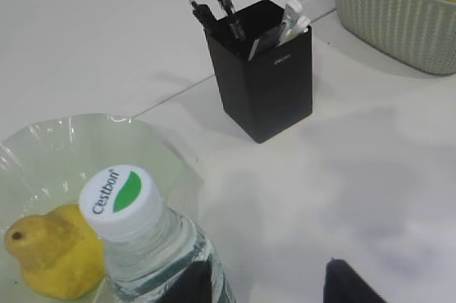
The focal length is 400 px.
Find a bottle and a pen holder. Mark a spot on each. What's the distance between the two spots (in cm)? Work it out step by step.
Bottle: pixel (157, 255), depth ≈ 19.3 cm
Pen holder: pixel (263, 78), depth ≈ 36.7 cm
Difference in the image plane ≈ 14.0 cm
Depth difference = 36.7 - 19.3 = 17.4 cm
Total distance = √(difference in the image plane² + depth difference²) = √(14.0² + 17.4²) = 22.3 cm
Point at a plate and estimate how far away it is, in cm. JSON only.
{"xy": [46, 156], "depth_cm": 40.2}
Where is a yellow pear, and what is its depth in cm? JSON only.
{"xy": [54, 250], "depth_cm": 29.4}
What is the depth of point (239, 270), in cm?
34.0
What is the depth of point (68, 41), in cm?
59.8
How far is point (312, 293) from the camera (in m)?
0.320
